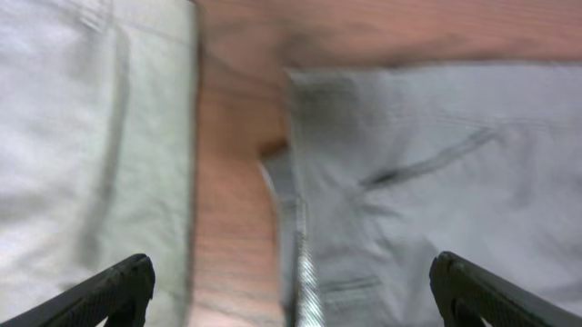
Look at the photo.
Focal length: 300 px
In the left-right direction, how far is the grey fabric at 437,146 from the fingers?
Right 5.4 in
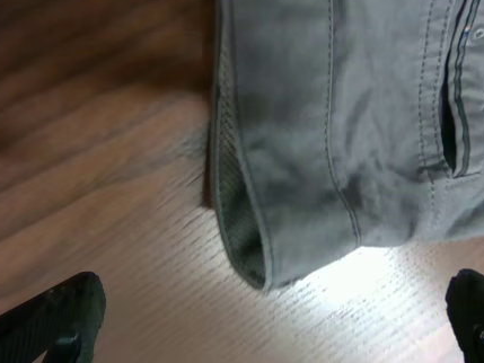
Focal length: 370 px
In the left-right direction, how far is the grey fabric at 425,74 from the fingers?
Right 2.6 in
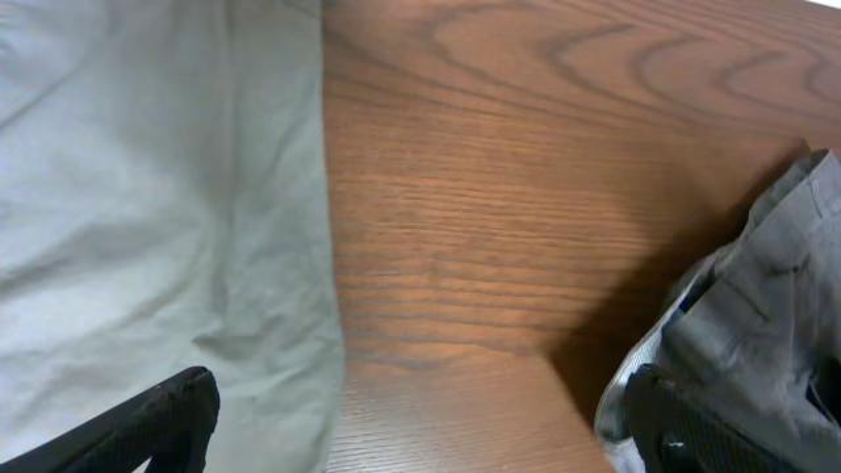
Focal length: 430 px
In the left-right direction, how far is the grey fabric at 167,258 from the fingers?
Left 5.3 in
